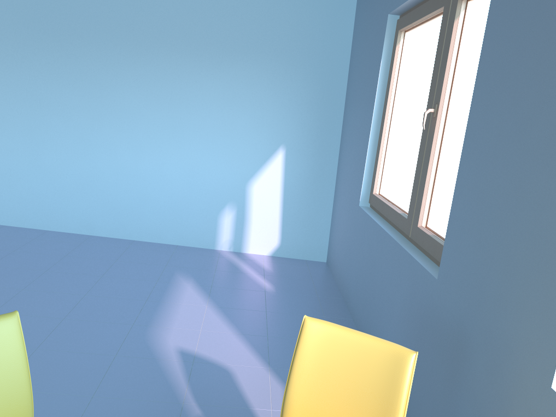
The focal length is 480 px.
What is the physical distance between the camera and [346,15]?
425 centimetres

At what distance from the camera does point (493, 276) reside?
151 cm

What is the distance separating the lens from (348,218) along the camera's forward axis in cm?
367

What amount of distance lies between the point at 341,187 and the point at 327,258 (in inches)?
27.7

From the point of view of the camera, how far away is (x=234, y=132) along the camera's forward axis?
4.27 metres

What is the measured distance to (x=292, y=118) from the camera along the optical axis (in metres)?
4.29

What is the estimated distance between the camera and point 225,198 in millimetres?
4302

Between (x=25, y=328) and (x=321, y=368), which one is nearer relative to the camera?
(x=321, y=368)

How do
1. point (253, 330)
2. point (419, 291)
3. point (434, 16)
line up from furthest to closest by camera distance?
point (253, 330) → point (434, 16) → point (419, 291)

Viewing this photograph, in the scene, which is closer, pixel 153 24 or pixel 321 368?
pixel 321 368

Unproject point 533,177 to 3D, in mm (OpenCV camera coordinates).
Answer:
(710, -85, 1347)

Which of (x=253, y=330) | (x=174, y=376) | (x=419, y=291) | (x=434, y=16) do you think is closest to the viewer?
(x=419, y=291)

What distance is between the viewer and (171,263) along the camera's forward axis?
387 centimetres

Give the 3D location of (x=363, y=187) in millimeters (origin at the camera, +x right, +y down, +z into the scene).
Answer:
(592, -147, 3343)

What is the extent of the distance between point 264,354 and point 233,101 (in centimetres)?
239

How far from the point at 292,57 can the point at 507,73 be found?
2908 mm

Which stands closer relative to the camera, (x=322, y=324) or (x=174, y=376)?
(x=322, y=324)

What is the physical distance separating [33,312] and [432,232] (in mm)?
2239

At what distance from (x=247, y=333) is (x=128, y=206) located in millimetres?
2010

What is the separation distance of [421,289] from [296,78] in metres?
2.68

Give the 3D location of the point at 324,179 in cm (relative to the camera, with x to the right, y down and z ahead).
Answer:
(42, -26, 434)

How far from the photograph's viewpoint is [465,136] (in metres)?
1.80

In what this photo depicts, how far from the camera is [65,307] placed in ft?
9.47
